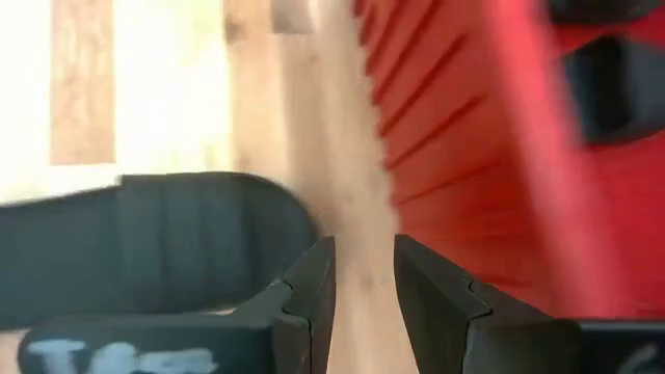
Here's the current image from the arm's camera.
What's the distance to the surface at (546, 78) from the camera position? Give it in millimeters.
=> Roughly 117 mm.
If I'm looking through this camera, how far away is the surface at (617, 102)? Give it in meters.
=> Roughly 0.304 m.
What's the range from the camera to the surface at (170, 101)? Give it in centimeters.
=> Roughly 28.1 cm.
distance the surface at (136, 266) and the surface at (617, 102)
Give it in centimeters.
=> Roughly 41.0 cm.
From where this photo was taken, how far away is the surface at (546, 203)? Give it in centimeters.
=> Roughly 11.4 cm.
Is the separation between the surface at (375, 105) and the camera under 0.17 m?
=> No.
